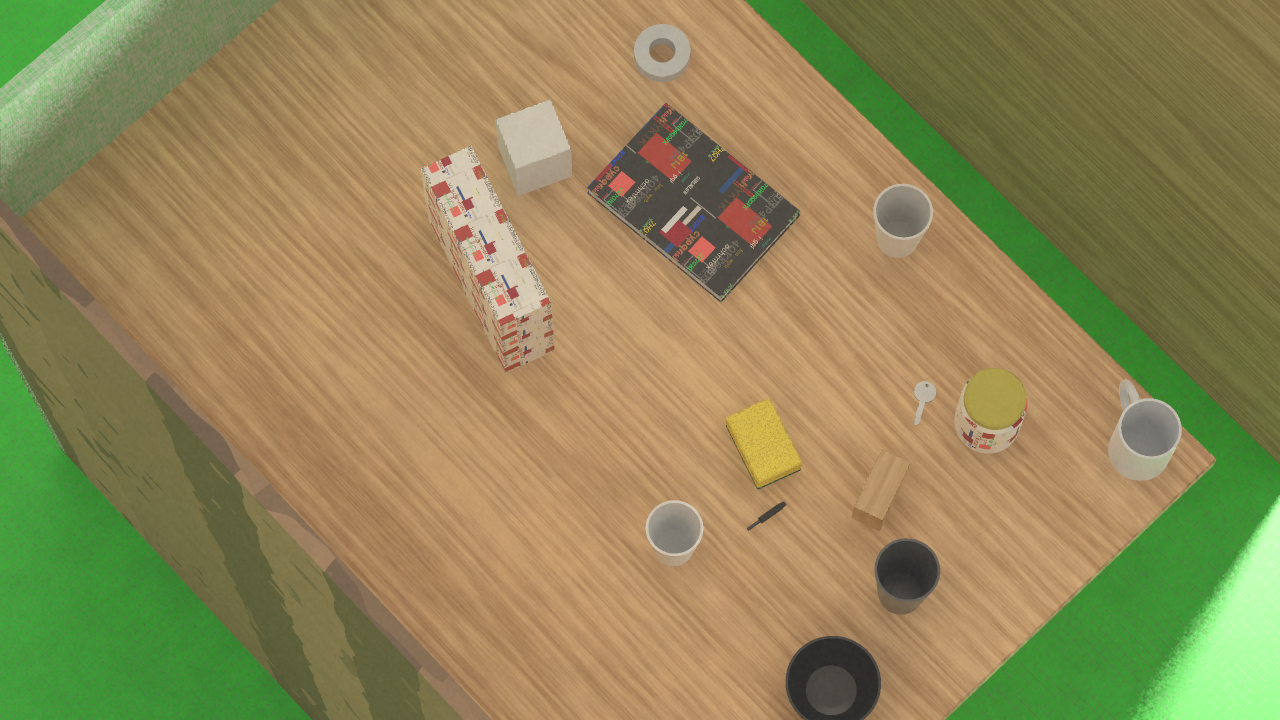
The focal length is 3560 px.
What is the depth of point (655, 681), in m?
4.049
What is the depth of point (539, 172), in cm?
417.8
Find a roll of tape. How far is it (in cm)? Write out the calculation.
Position in the image: (664, 68)
Endpoints: (662, 24), (662, 81)
Size in the image = 81 - 24 = 57 px
Physical size ≈ 7.1 cm
Depth = focal length × physical size / size in the image = 3560 × 7.1 / 57 = 443.4 cm
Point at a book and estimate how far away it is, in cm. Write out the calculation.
Position in the image: (693, 202)
Endpoints: (625, 146), (761, 257)
Size in the image = √((761 - 625)² + (257 - 146)²) = 176 px
Physical size ≈ 21.2 cm
Depth = focal length × physical size / size in the image = 3560 × 21.2 / 176 = 428.8 cm
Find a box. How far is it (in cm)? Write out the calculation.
Position in the image: (488, 259)
Endpoints: (439, 160), (537, 357)
Size in the image = √((537 - 439)² + (357 - 160)²) = 220 px
Physical size ≈ 26.3 cm
Depth = focal length × physical size / size in the image = 3560 × 26.3 / 220 = 425.6 cm
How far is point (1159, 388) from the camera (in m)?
5.014
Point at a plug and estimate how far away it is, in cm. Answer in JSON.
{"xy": [768, 514], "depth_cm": 410.1}
